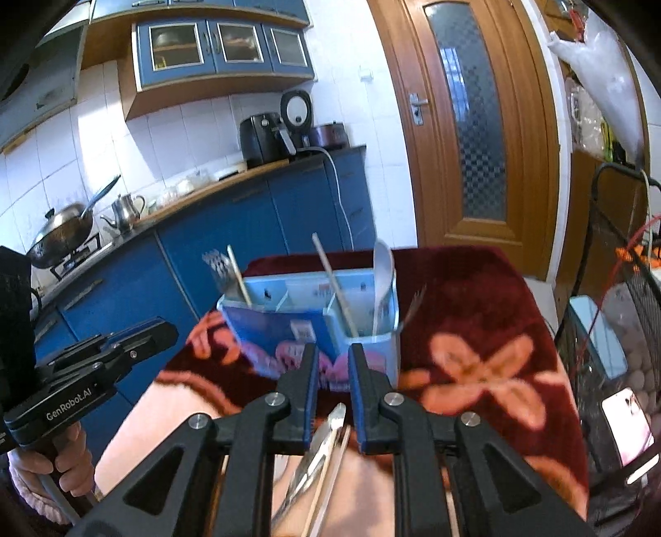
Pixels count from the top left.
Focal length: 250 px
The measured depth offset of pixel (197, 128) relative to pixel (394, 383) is 74.9 cm.
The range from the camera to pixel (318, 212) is 116.2 cm.
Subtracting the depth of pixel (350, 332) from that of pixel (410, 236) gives 127.8 cm.
